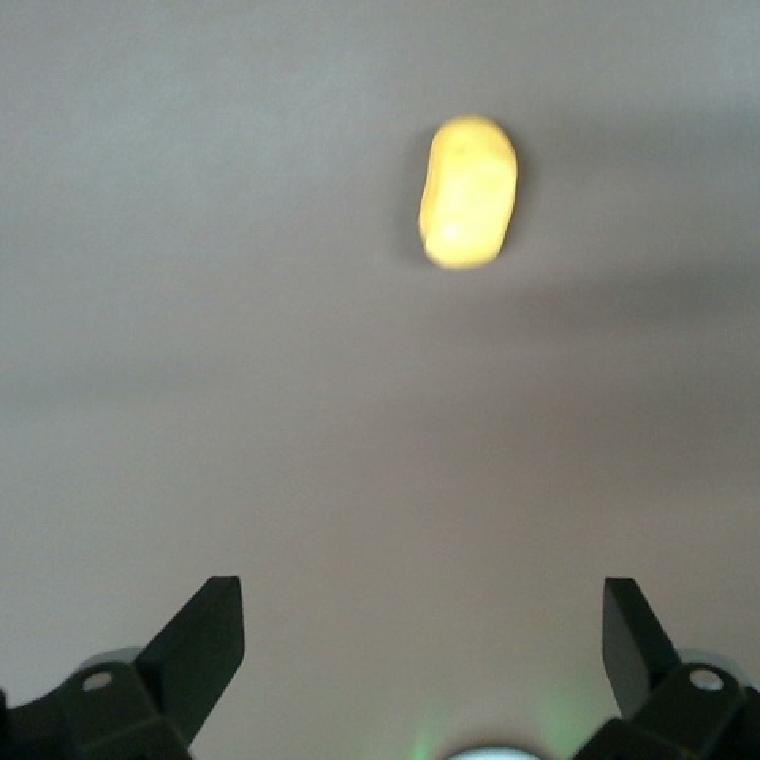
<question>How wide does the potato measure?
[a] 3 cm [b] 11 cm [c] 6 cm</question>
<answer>c</answer>
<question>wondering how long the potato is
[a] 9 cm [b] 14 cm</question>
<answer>a</answer>
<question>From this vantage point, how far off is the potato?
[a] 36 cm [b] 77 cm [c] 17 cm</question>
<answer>a</answer>
